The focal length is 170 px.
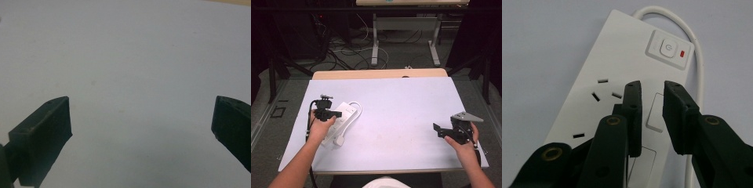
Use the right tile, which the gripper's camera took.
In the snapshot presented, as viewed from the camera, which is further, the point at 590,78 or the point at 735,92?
the point at 735,92

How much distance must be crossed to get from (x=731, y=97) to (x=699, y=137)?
0.436 feet

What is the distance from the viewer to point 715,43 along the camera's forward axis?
7.54 inches

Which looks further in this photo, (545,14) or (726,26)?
(726,26)

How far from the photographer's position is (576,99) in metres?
0.129

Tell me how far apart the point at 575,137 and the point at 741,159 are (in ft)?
0.333

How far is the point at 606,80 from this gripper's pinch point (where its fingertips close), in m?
0.045

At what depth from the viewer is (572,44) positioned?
0.552ft

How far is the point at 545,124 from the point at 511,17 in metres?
0.108

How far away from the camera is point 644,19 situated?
18.6cm

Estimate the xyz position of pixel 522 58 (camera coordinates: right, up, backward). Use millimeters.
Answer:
(-93, 32, -158)

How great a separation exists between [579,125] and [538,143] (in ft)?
0.144

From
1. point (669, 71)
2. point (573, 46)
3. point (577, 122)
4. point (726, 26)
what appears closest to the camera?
point (577, 122)

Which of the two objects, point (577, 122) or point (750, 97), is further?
point (750, 97)

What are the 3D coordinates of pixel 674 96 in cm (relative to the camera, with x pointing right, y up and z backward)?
(2.4, -0.1, -8.6)

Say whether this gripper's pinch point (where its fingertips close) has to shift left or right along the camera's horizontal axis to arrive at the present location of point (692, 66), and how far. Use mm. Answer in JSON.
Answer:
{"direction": "right", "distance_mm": 50}

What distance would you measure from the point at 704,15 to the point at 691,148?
186 millimetres

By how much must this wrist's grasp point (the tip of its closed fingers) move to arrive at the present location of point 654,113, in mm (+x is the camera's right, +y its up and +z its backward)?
(3, -14, -23)

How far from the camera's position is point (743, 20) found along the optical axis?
208 mm

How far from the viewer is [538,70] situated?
0.157 metres

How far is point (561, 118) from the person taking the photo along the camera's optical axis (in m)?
0.124

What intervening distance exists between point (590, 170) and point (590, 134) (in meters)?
0.073

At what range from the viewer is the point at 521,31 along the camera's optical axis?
0.165m

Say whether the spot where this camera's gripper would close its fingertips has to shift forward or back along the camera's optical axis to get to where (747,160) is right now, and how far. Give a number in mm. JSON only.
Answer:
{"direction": "back", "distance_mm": 60}

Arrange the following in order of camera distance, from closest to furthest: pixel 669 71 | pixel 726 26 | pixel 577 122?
pixel 577 122
pixel 669 71
pixel 726 26

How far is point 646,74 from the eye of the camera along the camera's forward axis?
0.467 ft

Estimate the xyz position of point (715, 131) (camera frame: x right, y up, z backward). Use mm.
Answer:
(35, -15, -65)
